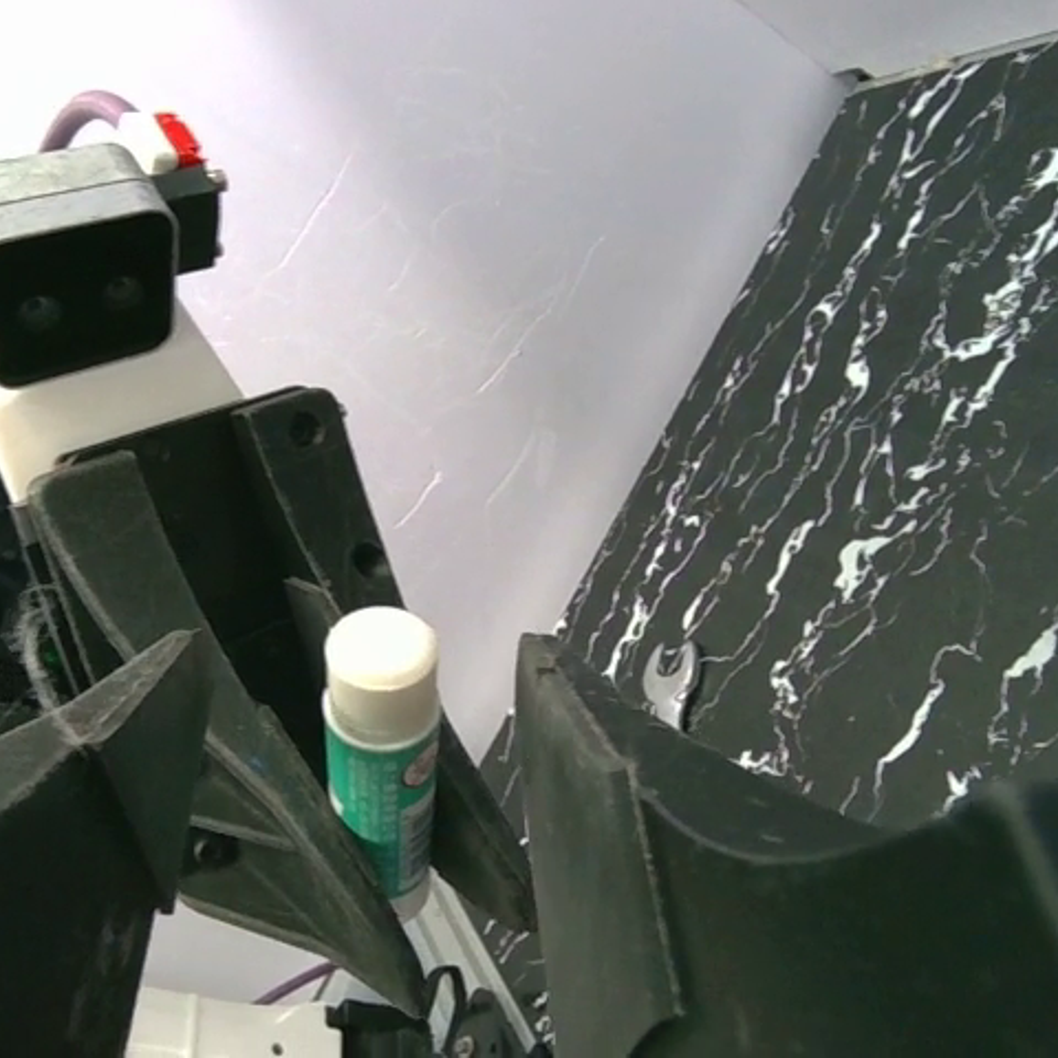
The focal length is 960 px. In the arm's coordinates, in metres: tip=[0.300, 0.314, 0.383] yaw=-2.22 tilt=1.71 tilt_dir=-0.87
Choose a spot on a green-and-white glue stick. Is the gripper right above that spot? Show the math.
Green-and-white glue stick: at (382, 706)
Going straight down, the gripper lands at: (366, 656)
Offset right in the image ≈ -0.004 m
Offset up in the image ≈ -0.005 m
Image right, in the arm's axes = (cos(yaw), sin(yaw)) = (cos(-2.22), sin(-2.22)) = (-0.605, -0.797)
Image up, in the arm's axes = (-sin(yaw), cos(yaw)) = (0.797, -0.605)
Move = offset right × image right + offset up × image up = -0.004 × (-0.605, -0.797) + (-0.005) × (0.797, -0.605) = (-0.002, 0.006) m
Goal = tip + move = (0.300, 0.314) + (-0.002, 0.006) = (0.298, 0.320) m
Length of the move = √((-0.002)² + 0.006²) = 0.006 m
Lined up (within 0.02 m)? 0.006 < 0.02, so yes
